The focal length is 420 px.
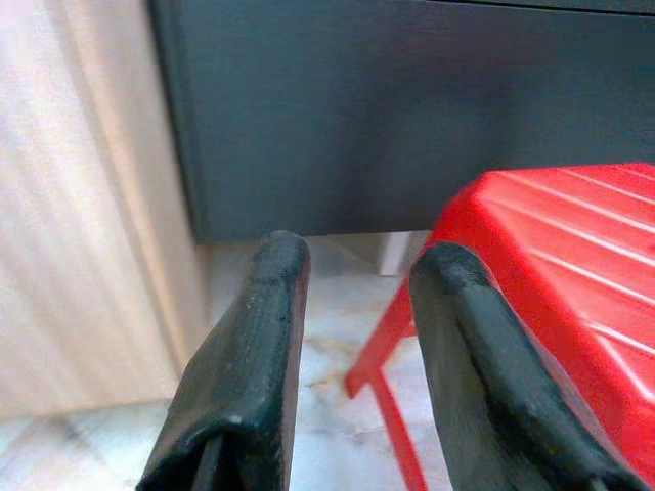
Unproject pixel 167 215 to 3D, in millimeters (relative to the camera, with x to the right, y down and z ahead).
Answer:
(-154, -30, 399)

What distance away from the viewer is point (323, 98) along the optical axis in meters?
0.470

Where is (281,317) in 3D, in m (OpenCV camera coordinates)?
(-0.007, 0.011, 0.066)

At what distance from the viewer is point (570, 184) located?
0.398 m

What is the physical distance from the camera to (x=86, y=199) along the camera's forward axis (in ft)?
1.035

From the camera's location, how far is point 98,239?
1.133ft

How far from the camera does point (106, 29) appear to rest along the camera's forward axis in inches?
10.23

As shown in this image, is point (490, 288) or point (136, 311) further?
point (136, 311)

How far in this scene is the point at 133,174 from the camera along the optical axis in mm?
308

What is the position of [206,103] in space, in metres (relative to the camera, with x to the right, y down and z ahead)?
(-0.133, -0.156, 0.452)

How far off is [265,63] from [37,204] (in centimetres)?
25.2

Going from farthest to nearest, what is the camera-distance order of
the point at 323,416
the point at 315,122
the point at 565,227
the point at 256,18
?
the point at 323,416, the point at 315,122, the point at 256,18, the point at 565,227

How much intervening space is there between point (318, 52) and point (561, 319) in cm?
34.0

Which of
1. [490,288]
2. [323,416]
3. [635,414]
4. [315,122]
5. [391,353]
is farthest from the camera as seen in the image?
[323,416]

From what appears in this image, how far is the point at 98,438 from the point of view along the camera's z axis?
599mm

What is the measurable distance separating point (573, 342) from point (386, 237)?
0.549 m

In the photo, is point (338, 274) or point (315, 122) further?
point (338, 274)

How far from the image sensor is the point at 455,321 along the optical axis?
0.071 metres

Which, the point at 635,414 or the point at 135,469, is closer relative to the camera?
the point at 635,414

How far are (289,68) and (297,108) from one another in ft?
0.157

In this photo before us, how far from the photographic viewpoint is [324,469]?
1.995 feet

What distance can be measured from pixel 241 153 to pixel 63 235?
22.5 centimetres

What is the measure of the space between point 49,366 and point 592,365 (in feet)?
1.713
